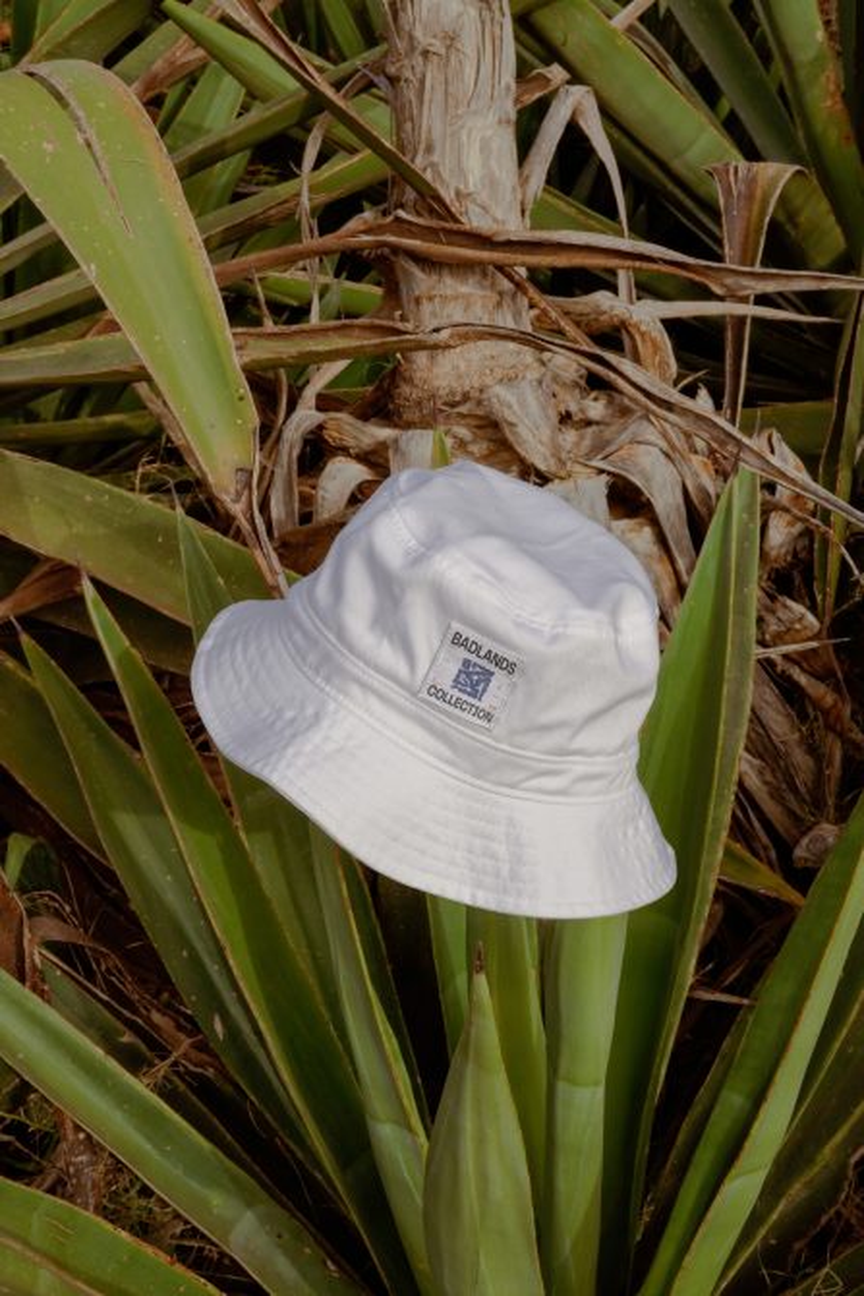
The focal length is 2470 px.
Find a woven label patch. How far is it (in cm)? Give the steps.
Pixel: (470, 677)
Opposite edges: (447, 627), (493, 724)
Size in pixels = √((493 − 447)² + (724 − 627)²) = 107 px
Actual size ≈ 6.1 cm
Distance = focal length × actual size / size in pixels = 2470 × 6.1 / 107 = 140.8 cm
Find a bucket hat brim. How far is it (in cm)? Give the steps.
Pixel: (416, 788)
Opposite edges: (192, 676), (644, 904)
Size in pixels = √((644 − 192)² + (904 − 676)²) = 506 px
Actual size ≈ 28.7 cm
Distance = focal length × actual size / size in pixels = 2470 × 28.7 / 506 = 140.1 cm
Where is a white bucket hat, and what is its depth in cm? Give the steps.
Pixel: (459, 697)
Opposite edges: (300, 581), (671, 855)
Size in pixels = √((671 − 300)² + (855 − 581)²) = 461 px
Actual size ≈ 26.4 cm
Distance = focal length × actual size / size in pixels = 2470 × 26.4 / 461 = 141.4 cm
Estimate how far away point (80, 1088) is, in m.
1.724
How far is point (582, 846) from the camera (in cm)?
142.5
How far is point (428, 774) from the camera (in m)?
1.402
